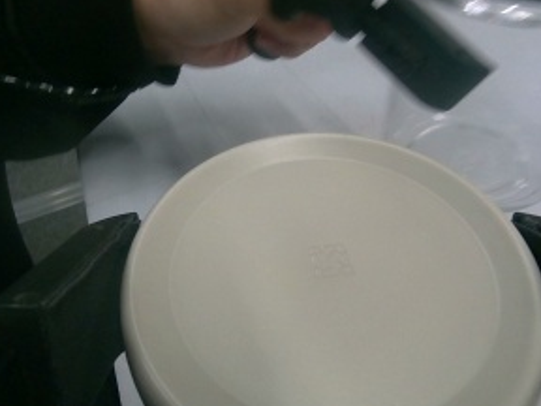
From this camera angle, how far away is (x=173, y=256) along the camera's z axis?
78mm

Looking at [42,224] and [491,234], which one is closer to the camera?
[491,234]

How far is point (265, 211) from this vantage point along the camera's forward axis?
3.35 inches

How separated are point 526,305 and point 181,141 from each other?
289 millimetres

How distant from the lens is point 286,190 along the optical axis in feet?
0.29

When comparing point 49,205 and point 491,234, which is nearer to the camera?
point 491,234

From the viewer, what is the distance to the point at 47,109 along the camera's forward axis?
0.831 ft

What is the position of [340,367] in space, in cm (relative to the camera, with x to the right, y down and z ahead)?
(1.1, 2.6, 6.5)

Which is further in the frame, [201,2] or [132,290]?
[201,2]

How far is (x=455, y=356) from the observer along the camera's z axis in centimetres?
6.5

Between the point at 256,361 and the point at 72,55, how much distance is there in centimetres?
22.3

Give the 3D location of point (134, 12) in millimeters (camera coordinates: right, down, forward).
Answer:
(-73, -102, 221)

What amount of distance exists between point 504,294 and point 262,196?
0.05 meters

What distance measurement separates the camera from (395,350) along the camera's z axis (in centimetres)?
6.6

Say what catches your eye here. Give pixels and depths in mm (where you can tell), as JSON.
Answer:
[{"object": "lid", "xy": [335, 288], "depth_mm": 74}, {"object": "jar", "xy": [536, 96]}]

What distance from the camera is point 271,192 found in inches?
3.47

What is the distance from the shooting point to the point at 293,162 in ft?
0.31
